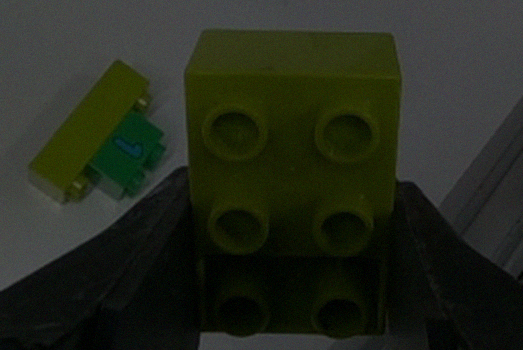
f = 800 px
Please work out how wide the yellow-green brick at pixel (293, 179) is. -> 0.032 meters
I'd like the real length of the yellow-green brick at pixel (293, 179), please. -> 0.051 meters
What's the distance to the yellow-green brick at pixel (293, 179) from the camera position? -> 0.125 meters
